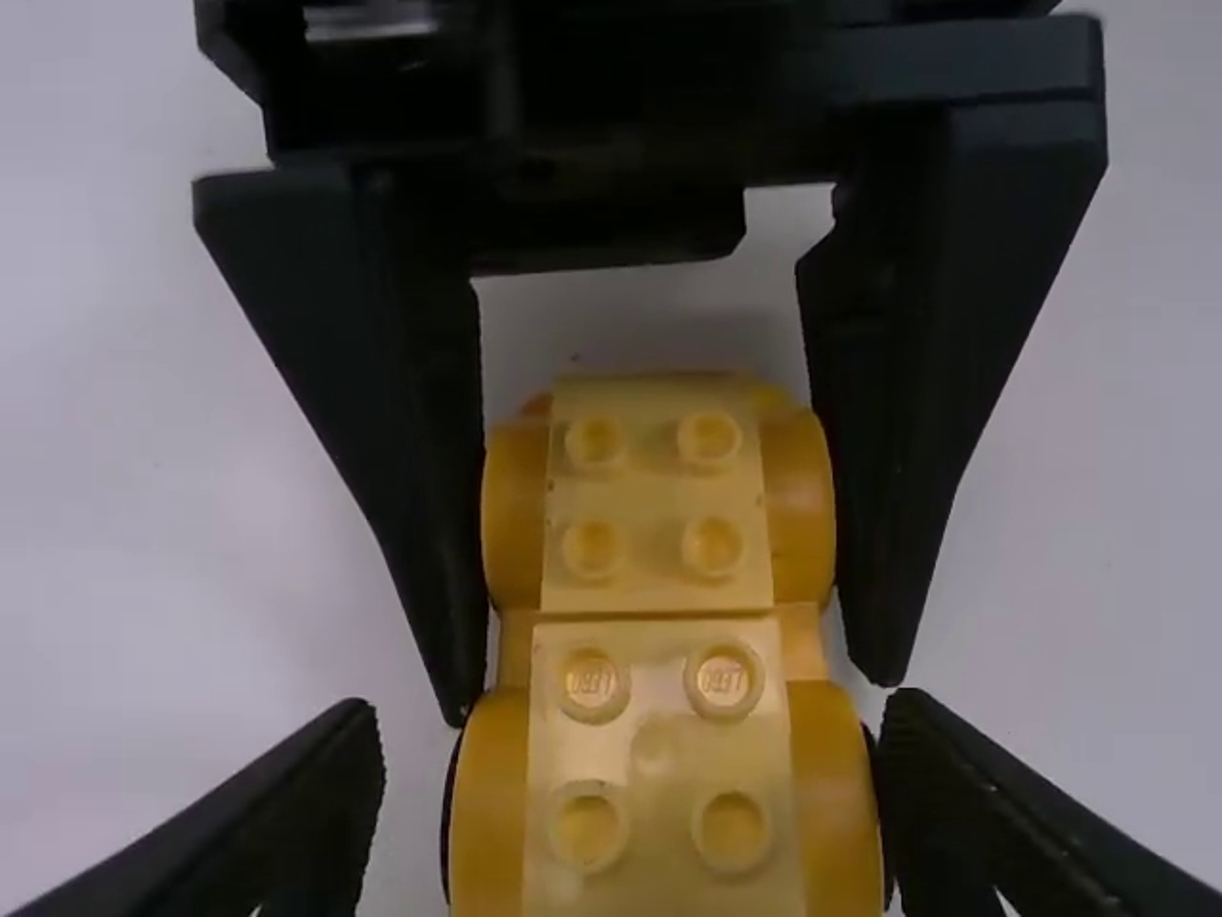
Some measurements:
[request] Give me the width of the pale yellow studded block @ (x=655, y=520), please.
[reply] 3.1cm.
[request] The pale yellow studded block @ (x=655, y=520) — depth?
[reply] 10.5cm.
